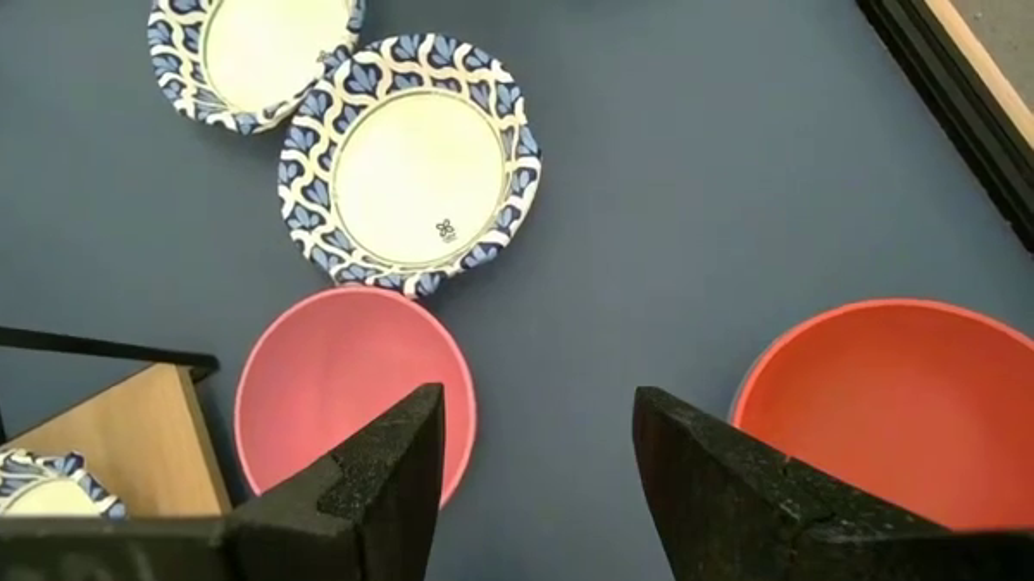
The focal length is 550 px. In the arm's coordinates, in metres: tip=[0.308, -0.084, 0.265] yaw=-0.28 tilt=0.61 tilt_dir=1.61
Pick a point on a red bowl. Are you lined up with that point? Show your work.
Red bowl: at (879, 397)
Going straight down, the gripper lands at: (593, 425)
Gap right in the picture: about 0.159 m
Gap up in the picture: about 0.014 m
Picture right, in the arm's axes = (cos(yaw), sin(yaw)) = (cos(-0.28), sin(-0.28)) = (0.961, -0.276)
Picture up, in the arm's axes = (-sin(yaw), cos(yaw)) = (0.276, 0.961)
Move = gap right * picture right + gap up * picture up = 0.159 * (0.961, -0.276) + 0.014 * (0.276, 0.961) = (0.157, -0.030) m
New position = tip + move = (0.308, -0.084) + (0.157, -0.030) = (0.465, -0.114) m
Length of the move = sqrt(0.157^2 + (-0.030)^2) = 0.160 m
Lined up (within 0.02 m)? 0.160 >= 0.02, so no
